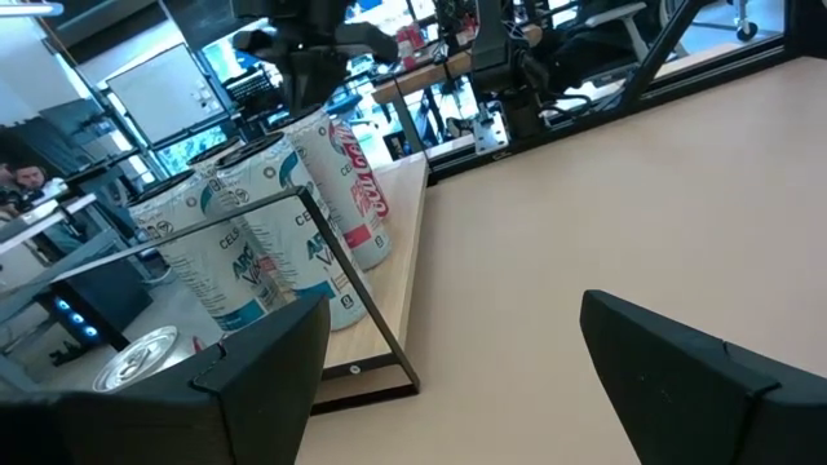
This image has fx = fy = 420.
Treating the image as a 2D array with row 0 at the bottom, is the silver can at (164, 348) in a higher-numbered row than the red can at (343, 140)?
no
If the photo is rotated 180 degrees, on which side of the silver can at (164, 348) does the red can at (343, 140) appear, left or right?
left
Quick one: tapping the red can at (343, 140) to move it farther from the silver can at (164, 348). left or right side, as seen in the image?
left
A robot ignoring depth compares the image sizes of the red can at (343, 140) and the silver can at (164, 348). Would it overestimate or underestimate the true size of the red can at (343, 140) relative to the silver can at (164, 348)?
underestimate
